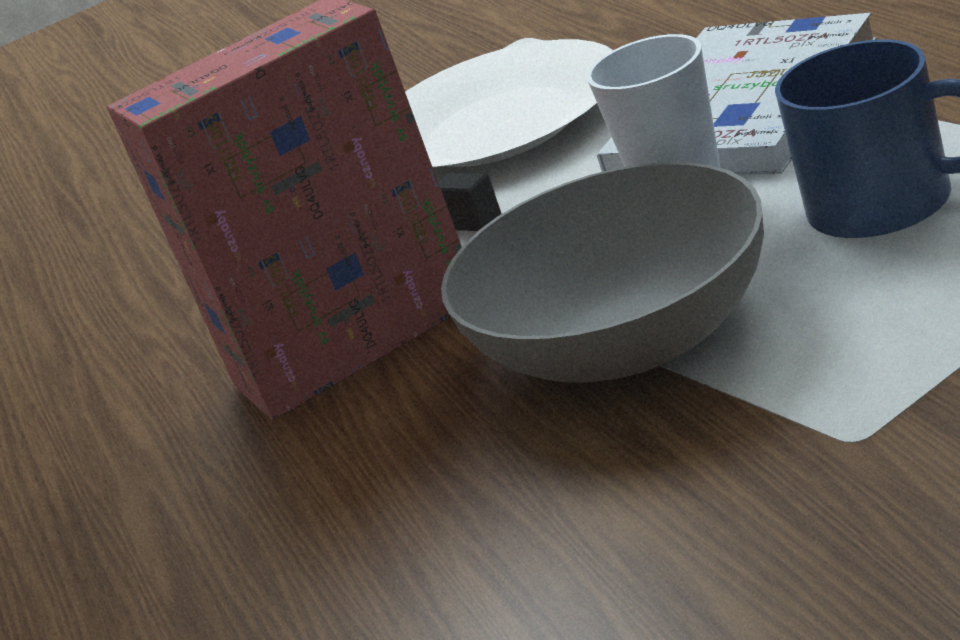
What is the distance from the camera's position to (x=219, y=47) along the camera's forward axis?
173.9 cm

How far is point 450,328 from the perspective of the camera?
3.581 ft

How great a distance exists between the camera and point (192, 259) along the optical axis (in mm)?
1025

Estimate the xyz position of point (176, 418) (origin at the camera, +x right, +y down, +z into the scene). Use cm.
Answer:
(-19.3, 6.3, 110.4)

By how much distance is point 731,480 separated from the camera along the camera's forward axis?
866 mm

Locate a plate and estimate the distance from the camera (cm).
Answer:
[503,101], 137.0 cm

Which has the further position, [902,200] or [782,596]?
[902,200]

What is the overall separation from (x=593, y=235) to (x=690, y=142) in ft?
0.271

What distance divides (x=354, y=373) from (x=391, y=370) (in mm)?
26

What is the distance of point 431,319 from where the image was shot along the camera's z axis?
109.7 cm

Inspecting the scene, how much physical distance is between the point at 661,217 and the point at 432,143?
329 mm

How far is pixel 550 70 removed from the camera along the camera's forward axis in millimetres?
1378

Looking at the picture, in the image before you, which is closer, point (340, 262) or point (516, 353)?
point (516, 353)

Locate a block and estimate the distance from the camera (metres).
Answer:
(469, 200), 1.180 metres

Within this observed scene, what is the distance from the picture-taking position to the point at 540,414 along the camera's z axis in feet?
3.194

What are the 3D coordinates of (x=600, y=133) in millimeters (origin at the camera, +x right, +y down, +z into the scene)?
(88, -137, 1270)

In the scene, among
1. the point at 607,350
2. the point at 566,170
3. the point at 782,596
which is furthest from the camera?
the point at 566,170

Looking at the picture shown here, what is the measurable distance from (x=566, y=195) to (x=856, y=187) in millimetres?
177

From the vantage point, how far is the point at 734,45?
1277mm
